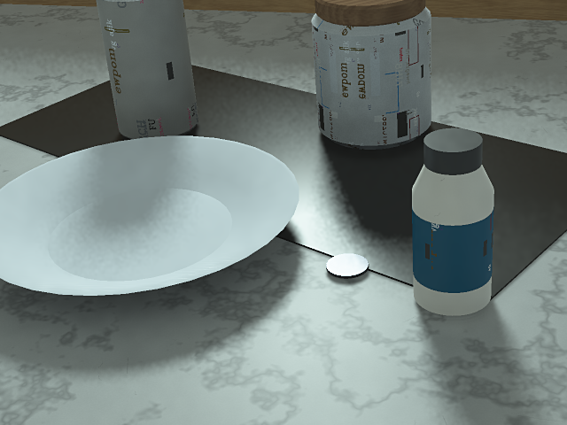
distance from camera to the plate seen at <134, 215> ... 65.1 cm.
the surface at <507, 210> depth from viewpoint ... 62.6 cm.
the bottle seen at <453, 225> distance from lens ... 50.1 cm.
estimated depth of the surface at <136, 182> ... 68.9 cm.
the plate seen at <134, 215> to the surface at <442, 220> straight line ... 23.8 cm.
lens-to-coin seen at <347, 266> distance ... 57.7 cm.
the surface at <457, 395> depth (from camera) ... 47.2 cm.
